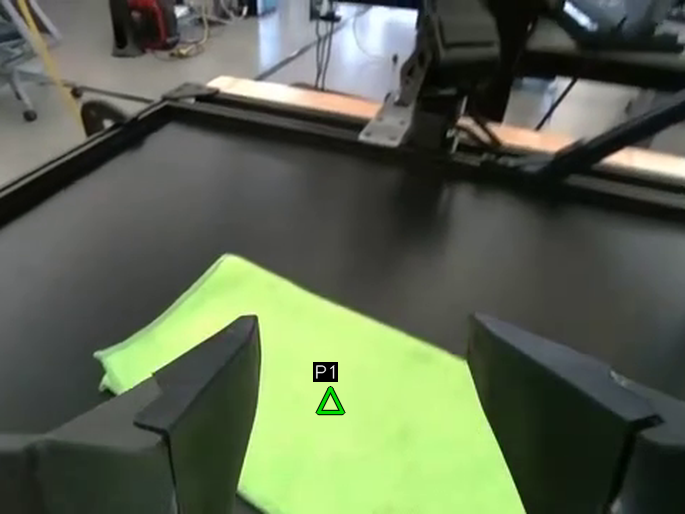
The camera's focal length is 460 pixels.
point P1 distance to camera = 11.7in
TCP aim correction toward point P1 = 0.1in left; 5.1in down
